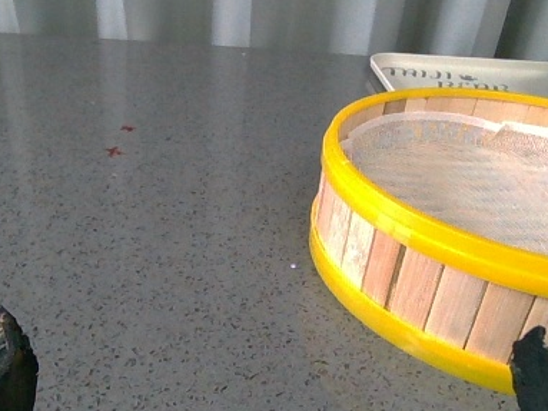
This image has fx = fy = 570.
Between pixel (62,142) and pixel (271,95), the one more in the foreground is pixel (62,142).
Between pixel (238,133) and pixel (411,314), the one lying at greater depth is pixel (238,133).
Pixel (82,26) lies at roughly seventy-three centimetres from the camera.
